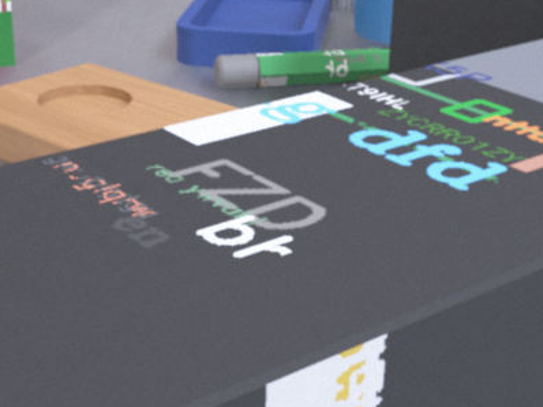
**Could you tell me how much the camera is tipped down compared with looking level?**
24°

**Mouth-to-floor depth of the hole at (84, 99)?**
0.3 centimeters

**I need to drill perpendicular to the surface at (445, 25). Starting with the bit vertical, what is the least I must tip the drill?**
90°

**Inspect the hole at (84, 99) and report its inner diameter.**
2.6 centimeters

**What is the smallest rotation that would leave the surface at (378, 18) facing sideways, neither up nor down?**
1°

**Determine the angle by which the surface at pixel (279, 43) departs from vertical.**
0°

